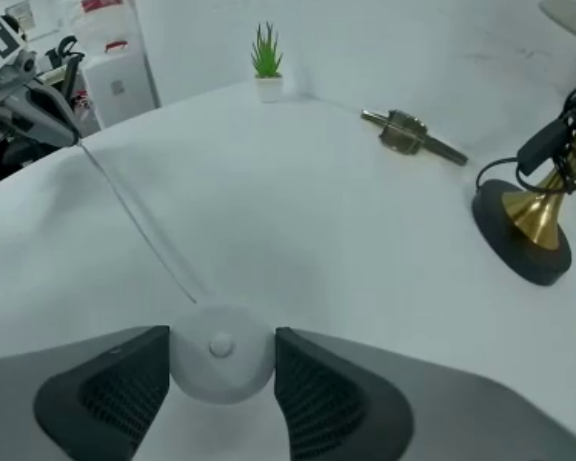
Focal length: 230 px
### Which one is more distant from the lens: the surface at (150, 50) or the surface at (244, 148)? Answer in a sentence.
Out of the surface at (150, 50) and the surface at (244, 148), the one further from the camera is the surface at (150, 50).

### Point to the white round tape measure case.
(219, 363)

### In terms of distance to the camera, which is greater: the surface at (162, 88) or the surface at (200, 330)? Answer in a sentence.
For the surface at (162, 88) versus the surface at (200, 330), the deeper object is the surface at (162, 88).

